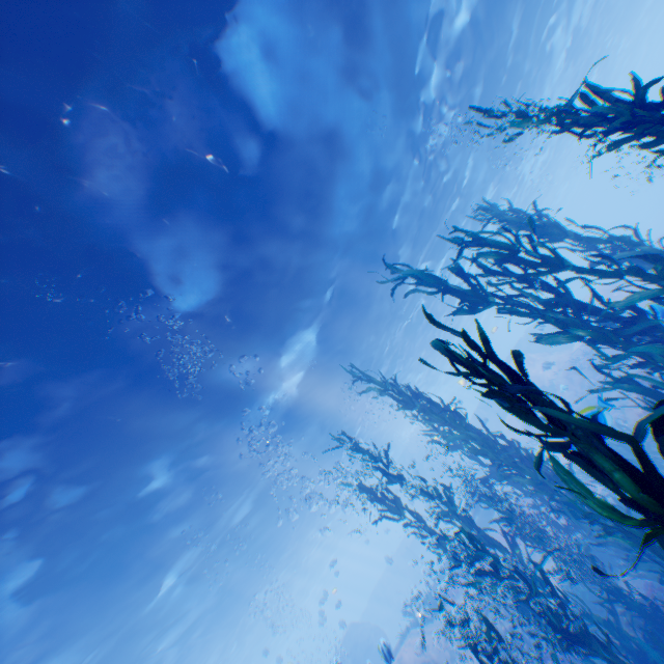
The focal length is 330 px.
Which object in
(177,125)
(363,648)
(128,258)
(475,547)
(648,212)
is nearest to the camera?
(475,547)

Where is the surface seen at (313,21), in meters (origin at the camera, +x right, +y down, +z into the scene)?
(-0.42, -7.19, 7.68)

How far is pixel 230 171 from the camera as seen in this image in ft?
25.8

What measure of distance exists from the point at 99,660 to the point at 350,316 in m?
17.9

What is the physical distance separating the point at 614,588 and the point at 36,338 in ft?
39.2

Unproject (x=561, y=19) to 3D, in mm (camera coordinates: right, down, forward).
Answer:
(13087, -17813, 18906)

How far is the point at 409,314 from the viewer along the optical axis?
23.1 m

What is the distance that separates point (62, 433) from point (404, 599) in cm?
3989

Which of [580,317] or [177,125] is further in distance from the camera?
[177,125]

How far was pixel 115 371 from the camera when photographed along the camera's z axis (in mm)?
8055

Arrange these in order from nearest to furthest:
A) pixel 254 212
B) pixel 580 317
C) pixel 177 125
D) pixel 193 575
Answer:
1. pixel 580 317
2. pixel 177 125
3. pixel 254 212
4. pixel 193 575

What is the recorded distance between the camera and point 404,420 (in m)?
41.2

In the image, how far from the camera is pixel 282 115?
27.0 feet

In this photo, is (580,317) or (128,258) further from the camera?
(128,258)

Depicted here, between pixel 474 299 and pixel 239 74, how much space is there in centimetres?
677

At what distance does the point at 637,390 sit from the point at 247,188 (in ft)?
30.0

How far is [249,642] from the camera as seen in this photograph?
3388 cm

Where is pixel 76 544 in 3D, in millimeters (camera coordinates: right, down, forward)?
(-7480, 6206, 9711)

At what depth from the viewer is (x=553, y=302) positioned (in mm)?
5938

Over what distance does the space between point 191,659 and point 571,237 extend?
32.2 metres

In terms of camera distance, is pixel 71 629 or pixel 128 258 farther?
pixel 71 629

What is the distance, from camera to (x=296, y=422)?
1734 centimetres

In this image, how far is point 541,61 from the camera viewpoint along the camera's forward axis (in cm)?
1955
